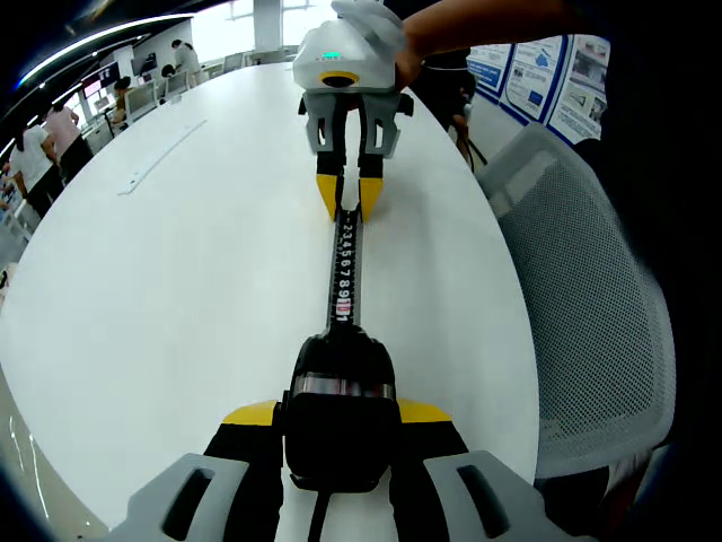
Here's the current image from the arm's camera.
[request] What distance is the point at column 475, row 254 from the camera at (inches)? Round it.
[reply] About 9 inches.
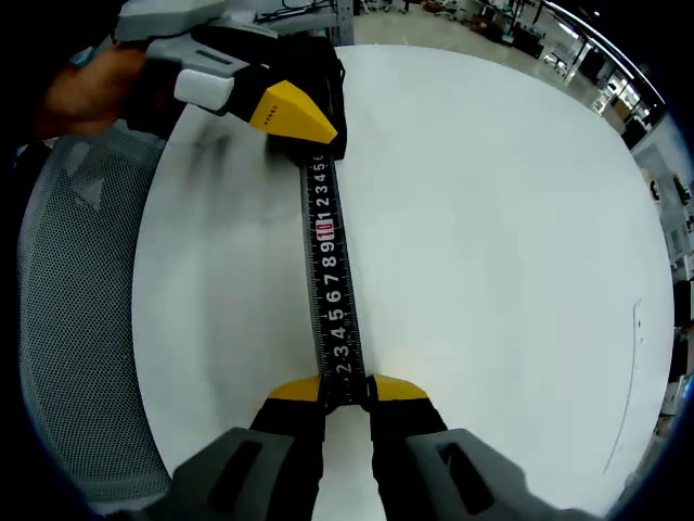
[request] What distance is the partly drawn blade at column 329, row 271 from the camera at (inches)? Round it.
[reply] About 5 inches.
